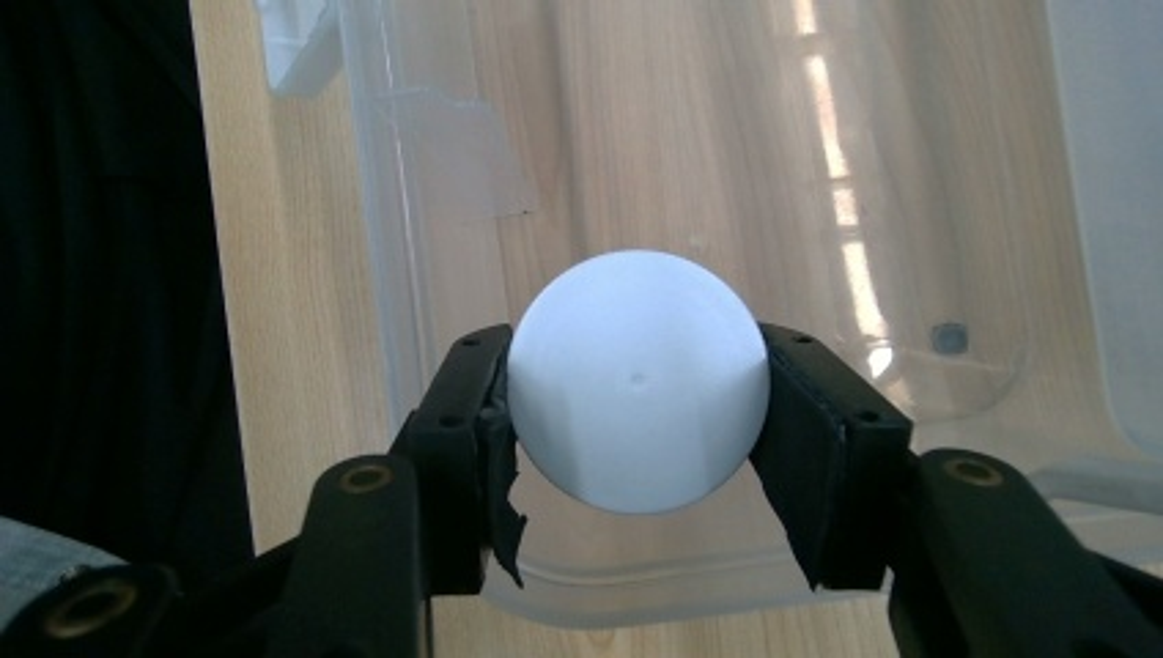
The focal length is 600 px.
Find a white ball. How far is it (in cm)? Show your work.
Location: (640, 385)
Opposite edges: (639, 250), (639, 511)
Size in pixels = 511 - 250 = 261 px
Real size ~ 3.6 cm
Distance = focal length * real size / size in pixels = 600 * 3.6 / 261 = 8.3 cm
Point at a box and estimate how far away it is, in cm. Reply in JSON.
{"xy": [890, 154], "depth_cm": 20.3}
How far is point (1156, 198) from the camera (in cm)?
20.0
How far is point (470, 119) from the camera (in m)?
0.209
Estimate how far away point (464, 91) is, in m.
0.210
